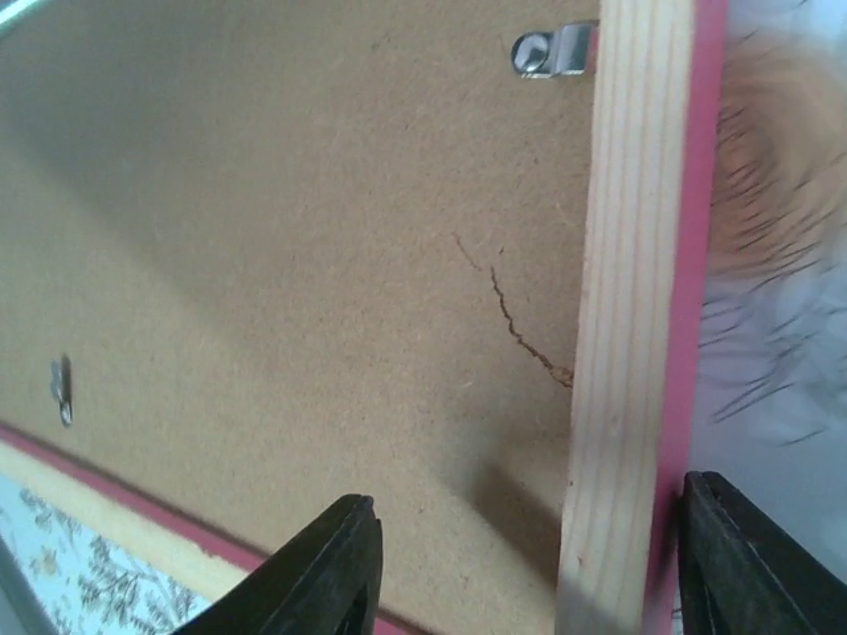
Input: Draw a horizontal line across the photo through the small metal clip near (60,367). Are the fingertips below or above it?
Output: In the photo, the fingertips are below the small metal clip near (60,367).
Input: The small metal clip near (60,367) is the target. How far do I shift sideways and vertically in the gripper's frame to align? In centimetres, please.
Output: Move the gripper 17.9 centimetres left and 4.1 centimetres down.
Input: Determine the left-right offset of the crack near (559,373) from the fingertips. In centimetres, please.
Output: Something like 1.0 centimetres right.
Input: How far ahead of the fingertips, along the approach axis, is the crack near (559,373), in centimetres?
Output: Looks like 2.4 centimetres.
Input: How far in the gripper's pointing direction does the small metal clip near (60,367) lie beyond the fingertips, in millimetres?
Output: Looks like 120 millimetres.
